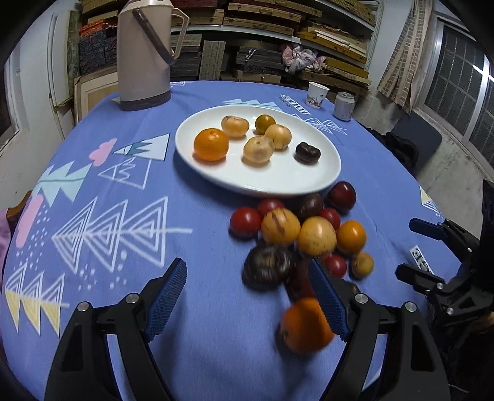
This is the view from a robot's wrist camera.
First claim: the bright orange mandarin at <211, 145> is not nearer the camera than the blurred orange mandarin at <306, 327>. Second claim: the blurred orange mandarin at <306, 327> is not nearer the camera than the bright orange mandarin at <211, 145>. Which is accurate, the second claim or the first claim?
the first claim
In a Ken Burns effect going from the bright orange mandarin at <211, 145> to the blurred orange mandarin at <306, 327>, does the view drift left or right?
right
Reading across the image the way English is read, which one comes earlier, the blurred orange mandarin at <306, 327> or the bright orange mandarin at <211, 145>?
the bright orange mandarin
